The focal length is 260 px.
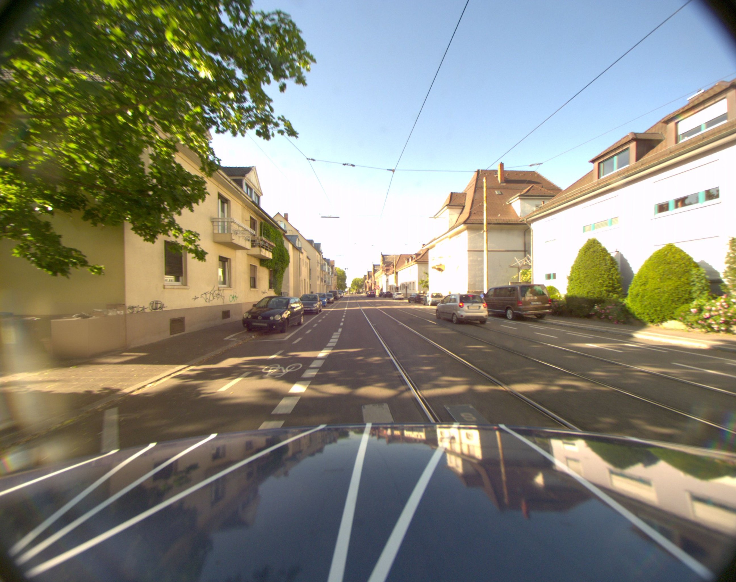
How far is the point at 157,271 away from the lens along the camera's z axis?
332 inches

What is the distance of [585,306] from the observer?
13142mm

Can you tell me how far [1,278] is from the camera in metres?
6.89

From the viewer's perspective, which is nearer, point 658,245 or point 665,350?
point 665,350

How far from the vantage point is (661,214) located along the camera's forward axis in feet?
40.9

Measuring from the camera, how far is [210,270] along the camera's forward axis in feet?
37.8

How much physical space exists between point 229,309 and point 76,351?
6394mm

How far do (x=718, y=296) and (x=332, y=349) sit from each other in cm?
1480

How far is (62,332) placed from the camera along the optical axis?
22.9 ft

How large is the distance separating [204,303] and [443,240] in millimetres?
28725

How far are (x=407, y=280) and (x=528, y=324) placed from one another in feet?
142

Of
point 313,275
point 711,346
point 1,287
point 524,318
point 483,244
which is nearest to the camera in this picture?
point 1,287

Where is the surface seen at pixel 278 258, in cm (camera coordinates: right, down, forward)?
(-708, -279, 2022)

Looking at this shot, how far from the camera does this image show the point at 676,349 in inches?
292

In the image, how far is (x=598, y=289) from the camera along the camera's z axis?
1277 centimetres

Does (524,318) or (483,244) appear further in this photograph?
(483,244)

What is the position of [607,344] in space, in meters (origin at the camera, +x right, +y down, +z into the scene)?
(7.52, 1.59, 8.16)

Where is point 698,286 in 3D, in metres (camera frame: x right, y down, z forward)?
(12.11, -0.27, 9.52)

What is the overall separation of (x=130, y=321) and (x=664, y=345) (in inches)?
629

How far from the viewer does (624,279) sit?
13.4 m

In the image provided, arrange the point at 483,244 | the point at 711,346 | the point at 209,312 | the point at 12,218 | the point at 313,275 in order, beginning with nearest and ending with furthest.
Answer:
the point at 12,218
the point at 711,346
the point at 209,312
the point at 483,244
the point at 313,275

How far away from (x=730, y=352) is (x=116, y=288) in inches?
651

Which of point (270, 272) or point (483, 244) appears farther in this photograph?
point (483, 244)
